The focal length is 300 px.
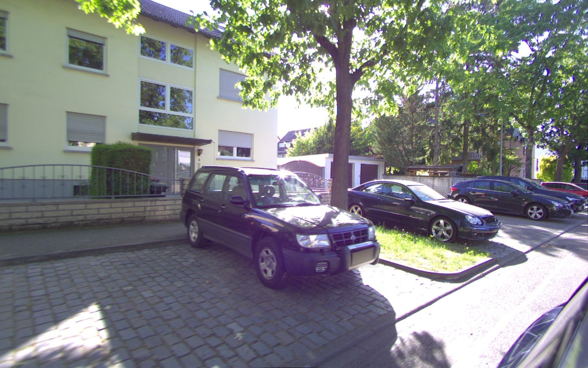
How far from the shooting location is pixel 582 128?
2311cm

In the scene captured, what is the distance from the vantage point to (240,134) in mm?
15167

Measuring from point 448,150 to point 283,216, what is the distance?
25565mm

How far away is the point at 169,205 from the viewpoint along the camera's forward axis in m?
8.14

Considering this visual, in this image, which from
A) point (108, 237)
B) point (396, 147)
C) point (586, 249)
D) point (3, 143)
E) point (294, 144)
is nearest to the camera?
point (108, 237)

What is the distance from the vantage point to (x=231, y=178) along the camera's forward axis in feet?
17.3

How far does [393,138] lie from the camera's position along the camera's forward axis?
21.0 m

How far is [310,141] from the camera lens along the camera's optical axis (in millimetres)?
28633

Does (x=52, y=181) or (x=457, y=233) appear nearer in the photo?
(x=457, y=233)

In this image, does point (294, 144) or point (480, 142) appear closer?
point (480, 142)

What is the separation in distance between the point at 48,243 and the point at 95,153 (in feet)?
11.0

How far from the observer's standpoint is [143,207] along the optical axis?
7.75 m

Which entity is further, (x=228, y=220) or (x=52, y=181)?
(x=52, y=181)

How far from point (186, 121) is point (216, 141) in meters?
1.80

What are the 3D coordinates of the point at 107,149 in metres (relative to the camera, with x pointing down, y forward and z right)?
(-0.74, 7.52, -4.52)

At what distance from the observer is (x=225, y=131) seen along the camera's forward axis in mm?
14659

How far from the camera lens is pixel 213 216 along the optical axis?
17.2 ft

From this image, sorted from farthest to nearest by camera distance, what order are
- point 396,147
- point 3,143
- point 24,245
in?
point 396,147 > point 3,143 > point 24,245

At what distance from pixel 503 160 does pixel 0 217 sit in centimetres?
2921

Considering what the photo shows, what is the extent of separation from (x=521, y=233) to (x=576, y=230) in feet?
9.28

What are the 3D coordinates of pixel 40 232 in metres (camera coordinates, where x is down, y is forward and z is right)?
(1.01, 6.20, -5.08)

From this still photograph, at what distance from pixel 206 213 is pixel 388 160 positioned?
19.6 m

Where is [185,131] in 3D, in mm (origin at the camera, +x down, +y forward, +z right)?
(-2091, 13404, -4603)
